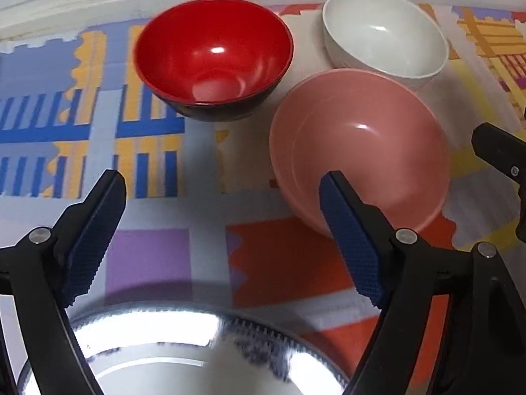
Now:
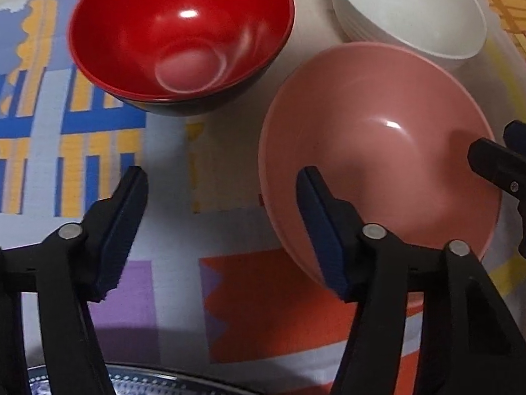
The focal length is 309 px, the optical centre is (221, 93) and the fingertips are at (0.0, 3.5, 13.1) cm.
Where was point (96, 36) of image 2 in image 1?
[151, 63]
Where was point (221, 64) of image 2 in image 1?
[241, 85]
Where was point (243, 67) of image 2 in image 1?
[257, 88]
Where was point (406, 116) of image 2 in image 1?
[377, 122]
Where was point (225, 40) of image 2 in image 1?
[244, 69]
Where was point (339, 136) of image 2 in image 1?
[327, 137]
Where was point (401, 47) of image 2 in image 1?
[370, 72]
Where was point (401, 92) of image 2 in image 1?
[372, 105]
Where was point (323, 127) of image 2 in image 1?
[314, 129]
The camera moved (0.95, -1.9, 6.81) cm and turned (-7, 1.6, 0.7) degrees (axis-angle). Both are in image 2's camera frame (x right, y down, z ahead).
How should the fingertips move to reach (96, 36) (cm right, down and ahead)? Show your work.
In image 1: (151, 63)
Lens distortion: too large to triangulate
Depth ≈ 16.5 cm
Right of the camera ≈ -7.2 cm
Down from the camera ≈ -3.3 cm
Offset = (right, down, depth) − fingertips = (-7.2, -3.3, 16.5) − (0.0, 3.5, 13.1) = (-7.2, -6.8, 3.4) cm
Between the fingers? no
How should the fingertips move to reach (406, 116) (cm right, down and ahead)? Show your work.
In image 1: (377, 122)
Lens distortion: too large to triangulate
Depth ≈ 15.4 cm
Right of the camera ≈ 10.6 cm
Down from the camera ≈ 1.3 cm
Offset = (right, down, depth) − fingertips = (10.6, 1.3, 15.4) − (0.0, 3.5, 13.1) = (10.6, -2.2, 2.3) cm
Between the fingers? no
